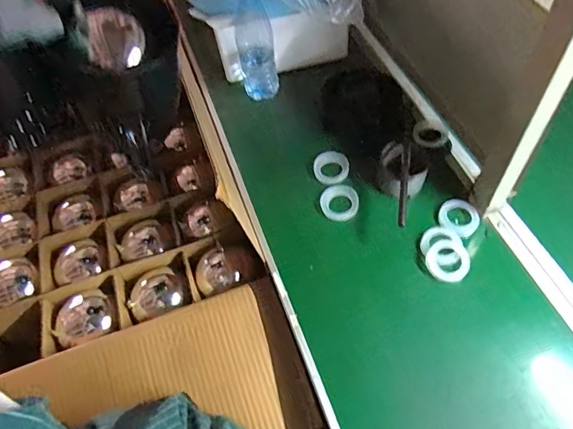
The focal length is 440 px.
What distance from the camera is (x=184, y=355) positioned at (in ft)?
2.023

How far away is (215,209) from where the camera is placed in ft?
2.621

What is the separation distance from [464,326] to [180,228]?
19.30 inches

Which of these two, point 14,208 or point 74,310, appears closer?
point 74,310

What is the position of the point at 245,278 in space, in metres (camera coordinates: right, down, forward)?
(-0.065, 0.104, 0.720)

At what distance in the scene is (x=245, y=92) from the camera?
2.794 feet

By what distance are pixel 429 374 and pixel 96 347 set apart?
45.3 cm

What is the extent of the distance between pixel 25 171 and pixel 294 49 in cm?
55.6

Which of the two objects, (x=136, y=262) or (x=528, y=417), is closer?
(x=528, y=417)

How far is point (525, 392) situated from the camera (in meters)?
0.523

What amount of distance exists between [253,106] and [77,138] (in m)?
0.342

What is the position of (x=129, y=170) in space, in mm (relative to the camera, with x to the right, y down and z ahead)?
(-288, -81, 840)

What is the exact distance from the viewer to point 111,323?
703 millimetres

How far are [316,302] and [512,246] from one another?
30.3cm

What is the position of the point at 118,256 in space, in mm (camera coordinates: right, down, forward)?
(-284, 71, 774)

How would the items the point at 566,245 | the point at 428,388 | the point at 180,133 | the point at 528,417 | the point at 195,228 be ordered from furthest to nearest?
the point at 180,133
the point at 195,228
the point at 566,245
the point at 428,388
the point at 528,417

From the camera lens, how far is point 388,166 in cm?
70.3

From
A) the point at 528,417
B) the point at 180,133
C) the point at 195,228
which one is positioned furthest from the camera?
the point at 180,133

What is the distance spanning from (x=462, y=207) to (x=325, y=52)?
0.409 meters

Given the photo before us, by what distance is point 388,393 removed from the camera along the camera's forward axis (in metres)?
0.589

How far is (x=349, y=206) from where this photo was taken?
0.688 meters

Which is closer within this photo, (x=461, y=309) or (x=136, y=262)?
(x=461, y=309)

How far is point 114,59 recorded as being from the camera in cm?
47.1
